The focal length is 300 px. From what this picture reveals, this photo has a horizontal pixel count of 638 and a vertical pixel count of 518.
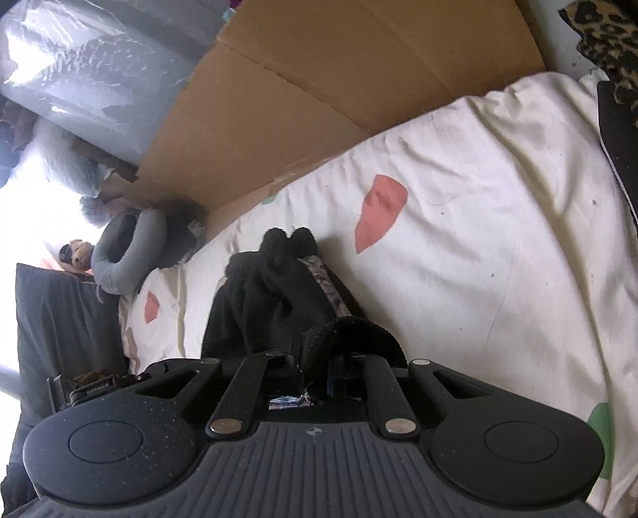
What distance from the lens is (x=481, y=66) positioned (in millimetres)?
183

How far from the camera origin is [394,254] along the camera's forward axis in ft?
0.758

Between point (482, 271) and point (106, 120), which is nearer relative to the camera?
point (482, 271)

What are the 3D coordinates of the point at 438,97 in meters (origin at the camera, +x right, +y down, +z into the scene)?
(0.119, -0.167, 0.237)

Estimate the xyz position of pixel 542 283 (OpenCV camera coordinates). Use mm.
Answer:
(126, 8, 131)

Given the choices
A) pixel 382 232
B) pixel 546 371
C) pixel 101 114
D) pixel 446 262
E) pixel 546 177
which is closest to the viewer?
pixel 546 371

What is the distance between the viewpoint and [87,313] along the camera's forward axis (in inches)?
25.30

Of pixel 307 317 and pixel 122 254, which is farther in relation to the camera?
pixel 122 254

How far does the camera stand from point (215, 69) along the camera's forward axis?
0.867ft

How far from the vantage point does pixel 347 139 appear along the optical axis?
0.339 meters

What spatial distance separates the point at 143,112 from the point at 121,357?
64.1 cm

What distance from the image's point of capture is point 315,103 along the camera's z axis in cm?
29.0

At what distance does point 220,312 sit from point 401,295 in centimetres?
21.1

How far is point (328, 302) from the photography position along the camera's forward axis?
214mm

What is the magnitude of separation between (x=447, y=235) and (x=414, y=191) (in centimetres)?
5.5

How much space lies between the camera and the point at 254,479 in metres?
0.041

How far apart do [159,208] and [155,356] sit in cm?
38.3

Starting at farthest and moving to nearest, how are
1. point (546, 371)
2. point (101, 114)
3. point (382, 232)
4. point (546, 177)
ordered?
point (101, 114), point (382, 232), point (546, 177), point (546, 371)

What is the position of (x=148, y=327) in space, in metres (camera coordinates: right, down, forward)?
(-0.376, 0.130, 0.582)

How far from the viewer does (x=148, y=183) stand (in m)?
0.608

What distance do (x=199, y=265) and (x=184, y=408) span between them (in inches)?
20.34

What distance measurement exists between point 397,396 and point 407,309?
0.471 feet

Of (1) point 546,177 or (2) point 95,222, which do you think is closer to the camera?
(1) point 546,177
